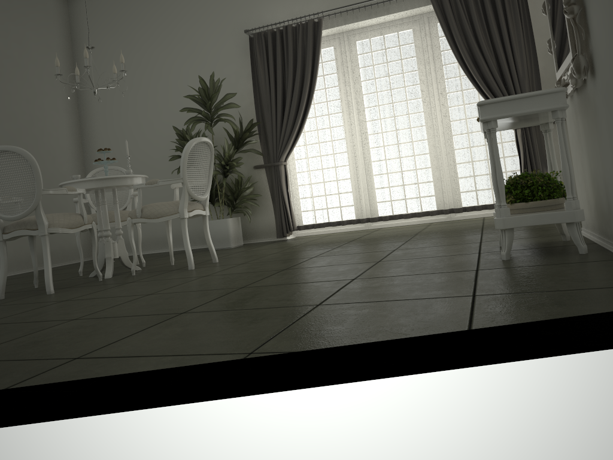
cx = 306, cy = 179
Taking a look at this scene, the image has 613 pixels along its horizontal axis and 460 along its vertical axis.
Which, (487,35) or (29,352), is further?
(487,35)

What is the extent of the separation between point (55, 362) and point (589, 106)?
103 inches

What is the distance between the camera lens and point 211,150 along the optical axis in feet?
15.0

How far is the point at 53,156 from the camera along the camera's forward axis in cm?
715

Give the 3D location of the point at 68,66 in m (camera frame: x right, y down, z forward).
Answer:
(-3.44, -1.64, 7.64)

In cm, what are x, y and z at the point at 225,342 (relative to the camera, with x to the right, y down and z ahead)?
(-25, 51, 164)

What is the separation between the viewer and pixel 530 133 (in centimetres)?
550

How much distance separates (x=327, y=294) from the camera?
7.50 ft

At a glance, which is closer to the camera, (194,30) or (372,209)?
(372,209)

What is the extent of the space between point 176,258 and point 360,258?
2.80 m

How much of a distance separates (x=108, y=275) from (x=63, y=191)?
2.90ft

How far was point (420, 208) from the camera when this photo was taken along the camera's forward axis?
6.01 m

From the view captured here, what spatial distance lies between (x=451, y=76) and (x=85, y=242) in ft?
17.8

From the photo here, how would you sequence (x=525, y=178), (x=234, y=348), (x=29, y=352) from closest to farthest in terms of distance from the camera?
1. (x=234, y=348)
2. (x=29, y=352)
3. (x=525, y=178)

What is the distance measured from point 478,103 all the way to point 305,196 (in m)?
3.98

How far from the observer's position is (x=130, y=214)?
430 cm

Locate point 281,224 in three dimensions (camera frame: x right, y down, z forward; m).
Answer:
(-0.30, 0.54, 6.37)

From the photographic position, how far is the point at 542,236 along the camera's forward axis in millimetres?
3434

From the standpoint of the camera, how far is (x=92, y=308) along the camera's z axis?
9.02ft

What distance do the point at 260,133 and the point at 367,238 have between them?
217cm

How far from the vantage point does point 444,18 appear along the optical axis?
588 centimetres

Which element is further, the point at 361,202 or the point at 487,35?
the point at 361,202

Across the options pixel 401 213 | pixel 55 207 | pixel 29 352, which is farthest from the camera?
pixel 55 207
